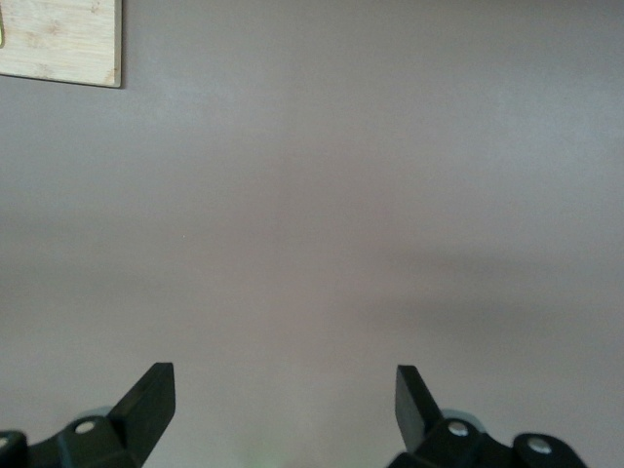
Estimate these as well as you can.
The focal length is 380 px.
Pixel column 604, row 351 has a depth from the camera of 57.7 cm.
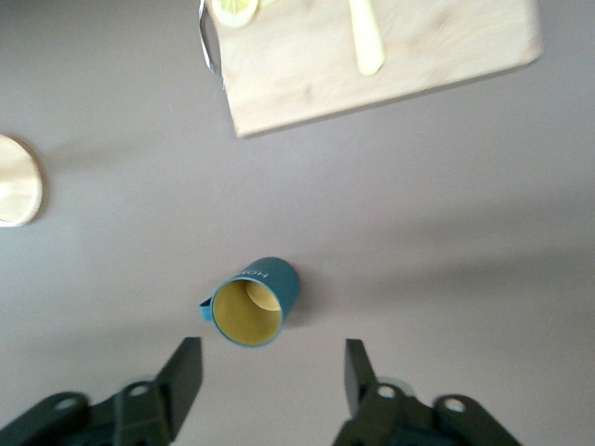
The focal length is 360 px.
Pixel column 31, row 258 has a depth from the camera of 55.8 cm.
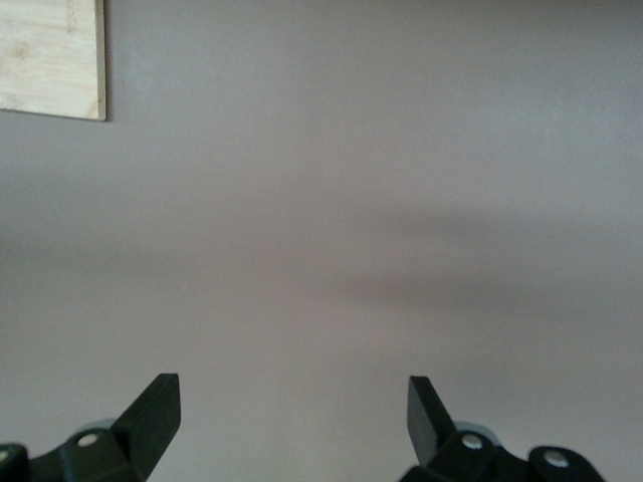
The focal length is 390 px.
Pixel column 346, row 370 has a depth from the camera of 54.0 cm.
